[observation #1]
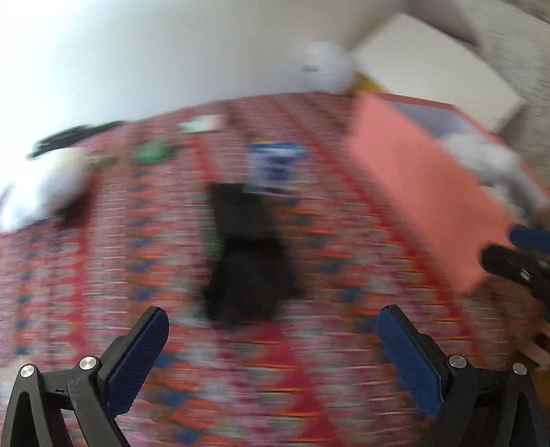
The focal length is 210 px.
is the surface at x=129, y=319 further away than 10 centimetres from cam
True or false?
true
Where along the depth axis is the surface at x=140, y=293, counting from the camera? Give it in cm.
I'd estimate 22.1 centimetres.
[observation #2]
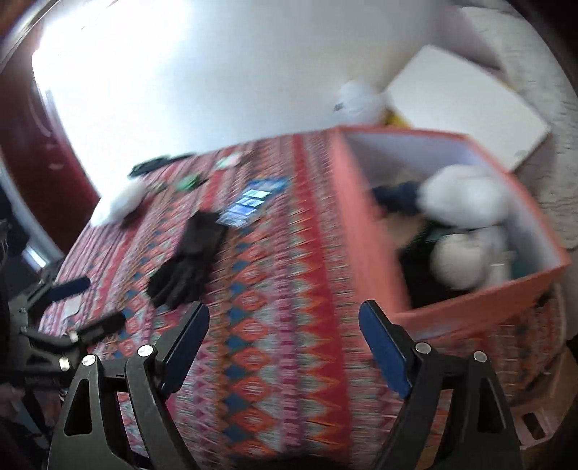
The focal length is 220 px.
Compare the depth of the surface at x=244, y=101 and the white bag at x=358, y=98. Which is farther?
The surface at x=244, y=101 sits farther back.
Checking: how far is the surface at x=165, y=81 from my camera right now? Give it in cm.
56.1 centimetres or so.
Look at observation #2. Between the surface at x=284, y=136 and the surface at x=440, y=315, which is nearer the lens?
The surface at x=440, y=315 is nearer.
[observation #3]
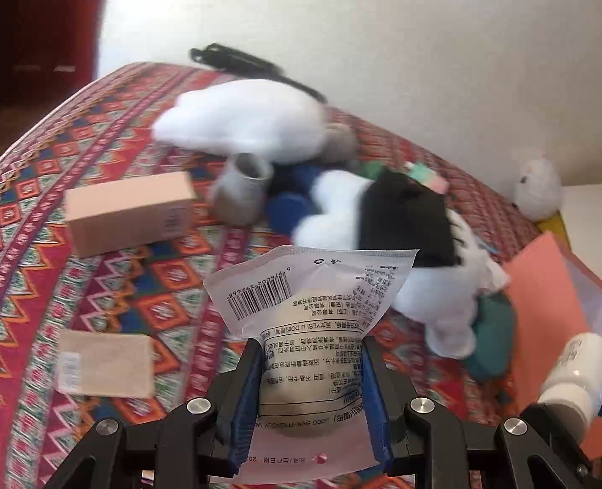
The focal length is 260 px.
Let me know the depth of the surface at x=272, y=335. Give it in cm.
Somewhere near 10.4 centimetres.
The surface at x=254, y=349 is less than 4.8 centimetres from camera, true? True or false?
false
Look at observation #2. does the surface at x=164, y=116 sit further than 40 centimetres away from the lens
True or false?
true
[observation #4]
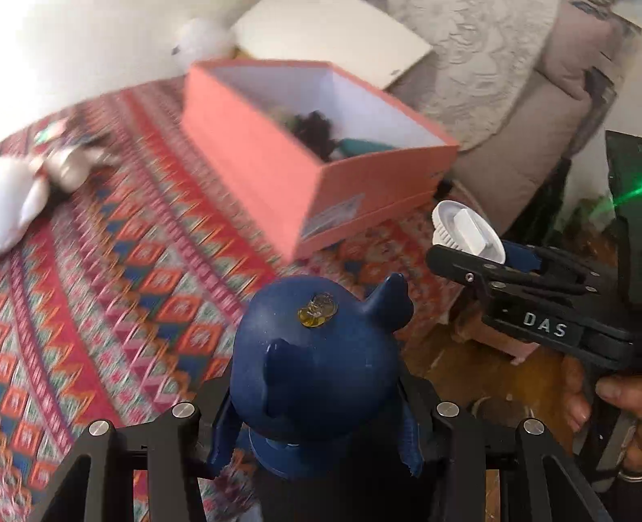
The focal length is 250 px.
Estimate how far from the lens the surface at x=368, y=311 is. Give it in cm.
It's 8.4 centimetres away.
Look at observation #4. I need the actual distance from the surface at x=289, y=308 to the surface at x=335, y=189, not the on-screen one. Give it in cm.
The distance is about 17.3 centimetres.
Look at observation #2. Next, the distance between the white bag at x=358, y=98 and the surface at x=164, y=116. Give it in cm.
My estimate is 70.6 centimetres.
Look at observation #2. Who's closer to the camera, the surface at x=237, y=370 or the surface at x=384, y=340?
Pretty sure it's the surface at x=384, y=340.
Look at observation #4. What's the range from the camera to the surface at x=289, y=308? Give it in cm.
Around 7.9 centimetres.
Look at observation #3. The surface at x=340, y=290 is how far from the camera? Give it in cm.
It's about 10.8 centimetres away.
